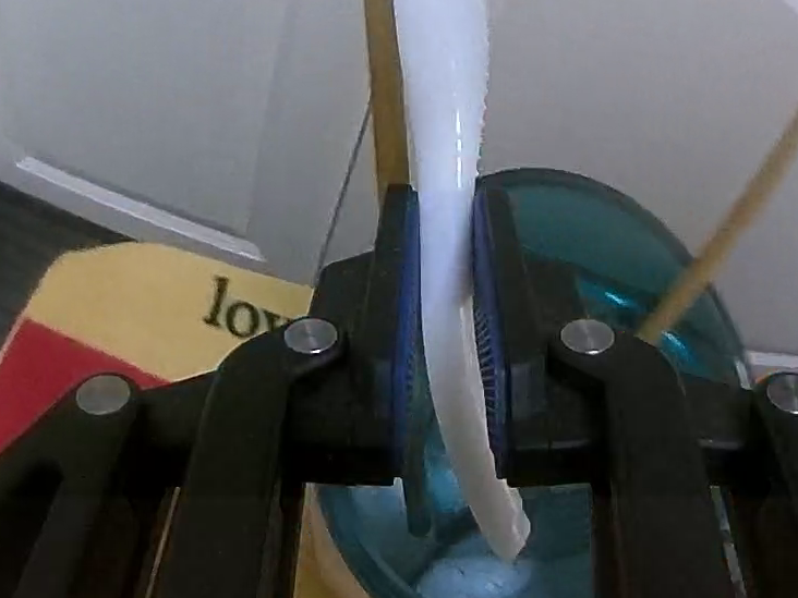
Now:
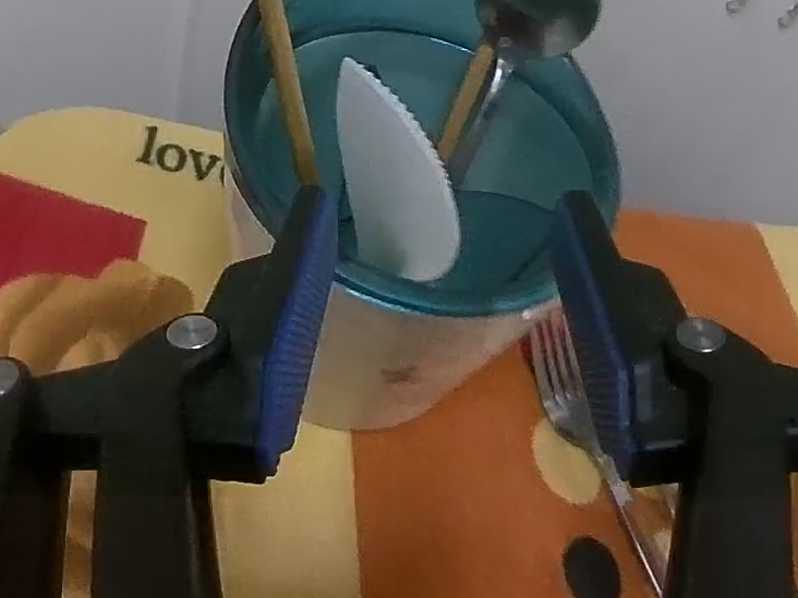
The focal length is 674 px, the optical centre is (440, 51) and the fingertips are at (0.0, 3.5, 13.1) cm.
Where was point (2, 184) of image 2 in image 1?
[54, 336]
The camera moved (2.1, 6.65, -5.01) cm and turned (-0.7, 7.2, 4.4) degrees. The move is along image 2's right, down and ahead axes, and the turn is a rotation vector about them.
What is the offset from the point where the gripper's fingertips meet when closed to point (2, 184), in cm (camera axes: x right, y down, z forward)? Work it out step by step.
In image 1: (54, 336)
Lens distortion: too large to triangulate
Depth ≈ 25.1 cm
Right of the camera ≈ -19.6 cm
Down from the camera ≈ 6.0 cm
From the fingertips = (right, down, depth) - fingertips = (-19.6, 6.0, 25.1) - (0.0, 3.5, 13.1) = (-19.6, 2.5, 12.0) cm
Between the fingers? no
